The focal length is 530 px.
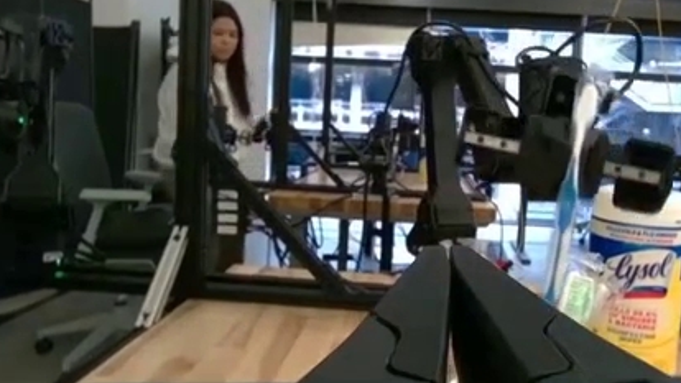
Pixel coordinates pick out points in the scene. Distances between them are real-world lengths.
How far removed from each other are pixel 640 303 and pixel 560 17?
4.44 meters

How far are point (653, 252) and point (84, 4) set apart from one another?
4016 millimetres

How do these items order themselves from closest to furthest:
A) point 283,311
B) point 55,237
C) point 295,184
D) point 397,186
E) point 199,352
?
point 199,352, point 283,311, point 55,237, point 397,186, point 295,184

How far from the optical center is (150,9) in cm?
406.1

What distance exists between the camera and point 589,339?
64mm

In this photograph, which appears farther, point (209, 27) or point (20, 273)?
point (20, 273)

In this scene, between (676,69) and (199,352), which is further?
(676,69)

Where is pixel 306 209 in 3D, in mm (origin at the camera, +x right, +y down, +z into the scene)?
(-106, 59, 1812)

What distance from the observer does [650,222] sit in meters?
0.52

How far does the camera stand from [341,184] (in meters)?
1.95

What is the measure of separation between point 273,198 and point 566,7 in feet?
11.99

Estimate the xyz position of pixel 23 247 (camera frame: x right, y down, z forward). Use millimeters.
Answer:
(-465, 82, 856)

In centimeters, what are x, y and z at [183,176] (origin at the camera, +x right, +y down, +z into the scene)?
(-21.8, -2.1, 78.9)

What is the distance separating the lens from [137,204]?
7.511ft

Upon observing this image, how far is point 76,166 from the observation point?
2.37 m

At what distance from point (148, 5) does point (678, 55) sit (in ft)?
13.99

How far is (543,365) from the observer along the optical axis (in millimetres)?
60

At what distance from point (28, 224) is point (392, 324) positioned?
2.970ft

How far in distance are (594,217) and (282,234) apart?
41.7 centimetres

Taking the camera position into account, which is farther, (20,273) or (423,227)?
(20,273)

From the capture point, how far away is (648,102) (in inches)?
171.21

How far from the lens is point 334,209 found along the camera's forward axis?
1793mm

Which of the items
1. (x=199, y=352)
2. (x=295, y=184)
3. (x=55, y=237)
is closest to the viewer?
(x=199, y=352)
